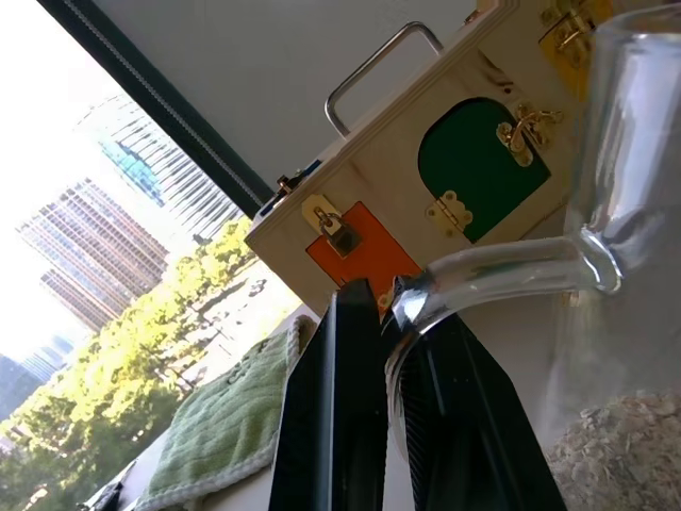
- Say the depth of the spot at (437, 212). Use millimeters. Just the number.
= 257
- How far is the spot at (407, 29) from me, looking through this camera? Use millimeters. Just the number.
= 295
- Please report the distance between the lens and the spot at (249, 356). Use millimeters. Just the number.
= 386
- How much distance separates the camera from the spot at (183, 193)? Use millimeters. Just the number.
= 1053
- Tell which is farther away: the spot at (292, 406) or the spot at (248, 439).
= spot at (248, 439)
- Please determine how far apart the spot at (292, 406) and the spot at (249, 356) are. Use millimeters. Just the number.
= 337
